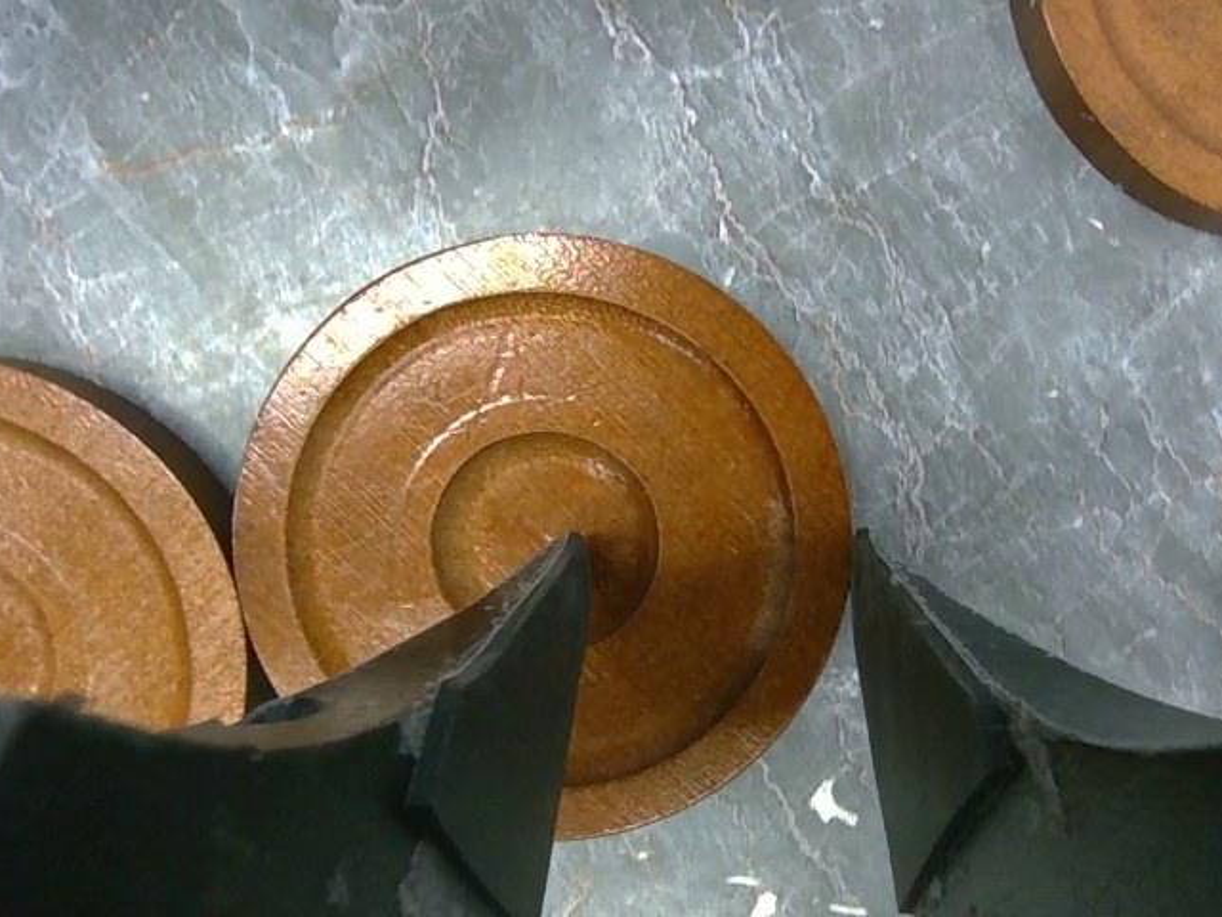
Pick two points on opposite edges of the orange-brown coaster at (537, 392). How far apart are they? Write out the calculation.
Actual span: about 10.9 cm
Opposite edges: (284, 376), (824, 657)
Span in the image = sqrt((824 - 284)^2 + (657 - 376)^2) = 609 px
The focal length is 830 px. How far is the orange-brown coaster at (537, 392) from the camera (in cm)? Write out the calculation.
Distance = focal length * actual span / span in the image = 830 * 10.9 / 609 = 14.9 cm
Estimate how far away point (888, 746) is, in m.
0.11
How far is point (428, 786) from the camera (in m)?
0.07
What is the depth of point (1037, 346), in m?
0.16
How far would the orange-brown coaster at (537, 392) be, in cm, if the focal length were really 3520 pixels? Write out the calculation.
Distance = focal length * actual span / span in the image = 3520 * 10.9 / 609 = 63.0 cm
